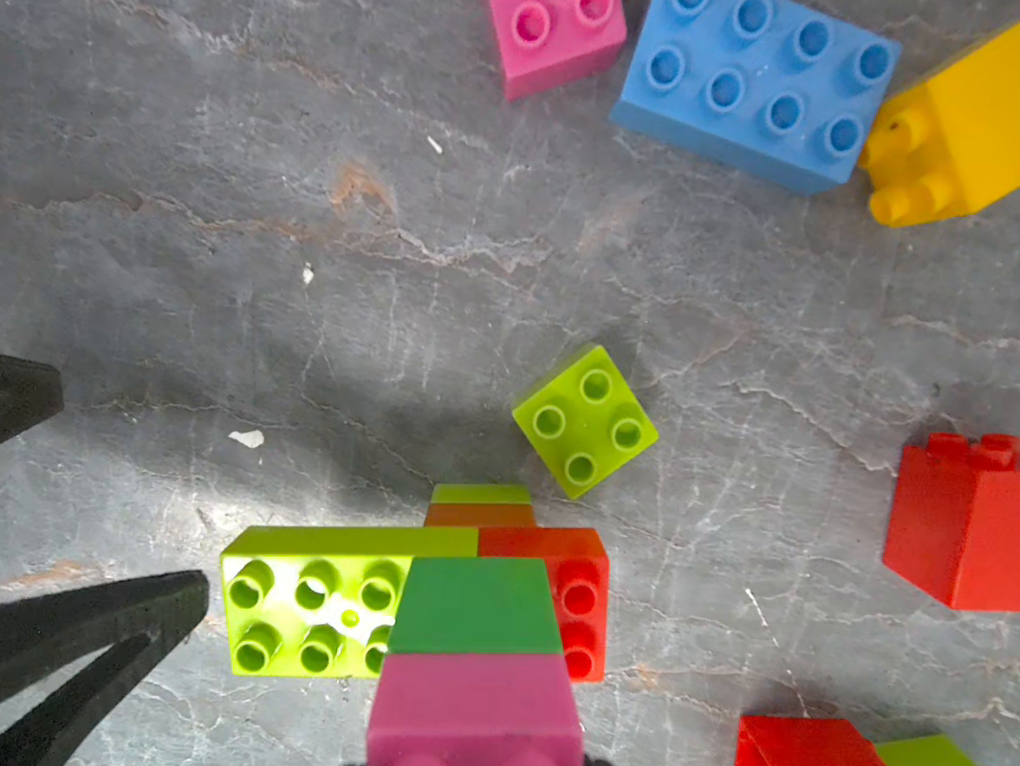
If this photo were mirrored horizontally, which would appear on the right, the pink square brick seen at [471, 717] or the tipped red brick seen at [989, 529]? Answer in JSON. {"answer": "the pink square brick"}
A mislabeled point sits on the tipped red brick seen at [989, 529] although it was supposed to mark the long lime-green studded brick seen at [313, 613]. Is the mistake an offset to the right or left? Answer in JSON. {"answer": "right"}
Using screen coordinates where y increases downward, is the dy needed to move a cursor from the loose lime square to the yellow brick seen at [997, 106] negative or positive? Answer in JSON. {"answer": "negative"}
If a detector's box slid from the yellow brick seen at [997, 106] onto the dark green brick seen at [476, 605] by mistake, did it slide left or right? Answer in JSON. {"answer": "left"}
Explaining to a person looking back at the camera: is the long blue brick seen at [755, 78] on their left or right relative to the dark green brick seen at [476, 605]? Answer in JSON. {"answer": "left"}
Suppose the frame were flipped horizontally; would the long lime-green studded brick seen at [313, 613] then be rightward of the loose lime square? Answer in JSON. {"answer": "yes"}
